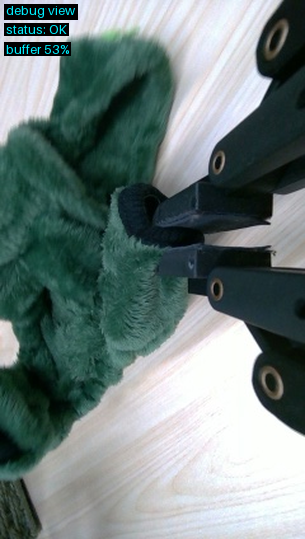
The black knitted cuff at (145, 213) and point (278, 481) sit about 14.7 cm from each other.
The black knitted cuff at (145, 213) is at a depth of 9.3 cm.
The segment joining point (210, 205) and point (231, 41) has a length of 11.2 cm.
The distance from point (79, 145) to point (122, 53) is 4.5 cm.
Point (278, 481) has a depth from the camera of 13.7 cm.
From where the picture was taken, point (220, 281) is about 6.6 cm away.
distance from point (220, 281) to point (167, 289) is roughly 3.5 cm
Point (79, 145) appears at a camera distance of 13.9 cm.
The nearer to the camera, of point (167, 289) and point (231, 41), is point (167, 289).
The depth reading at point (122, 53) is 11.0 cm.
